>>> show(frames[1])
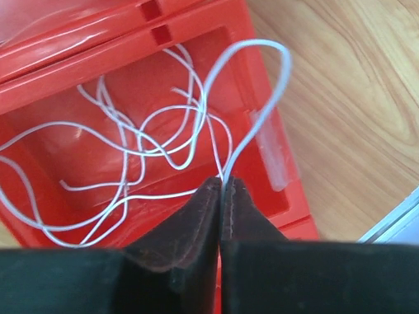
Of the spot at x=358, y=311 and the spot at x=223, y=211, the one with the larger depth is the spot at x=223, y=211.
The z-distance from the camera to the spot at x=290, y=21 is 214 millimeters.
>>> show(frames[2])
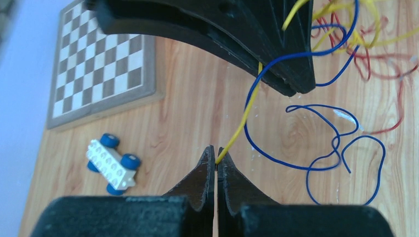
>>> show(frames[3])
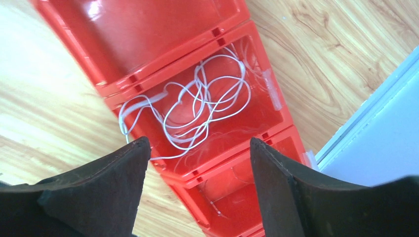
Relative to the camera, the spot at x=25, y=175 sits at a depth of 300 millimeters.
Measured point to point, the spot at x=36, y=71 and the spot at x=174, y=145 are 194 millimeters apart.
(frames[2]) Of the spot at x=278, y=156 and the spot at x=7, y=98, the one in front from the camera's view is the spot at x=278, y=156.
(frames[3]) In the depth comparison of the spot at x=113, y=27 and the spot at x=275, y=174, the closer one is the spot at x=275, y=174.
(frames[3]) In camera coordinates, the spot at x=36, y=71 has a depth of 255 millimeters.
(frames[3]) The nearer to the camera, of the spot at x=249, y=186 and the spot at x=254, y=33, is the spot at x=254, y=33.
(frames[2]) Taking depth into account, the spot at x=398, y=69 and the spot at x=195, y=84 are 240 millimeters apart.
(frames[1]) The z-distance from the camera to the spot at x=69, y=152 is 242 millimeters.
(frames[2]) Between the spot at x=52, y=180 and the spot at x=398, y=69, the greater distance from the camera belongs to the spot at x=52, y=180.
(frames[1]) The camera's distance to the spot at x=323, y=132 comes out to 254 millimeters.
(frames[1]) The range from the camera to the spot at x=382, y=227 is 323 millimeters.
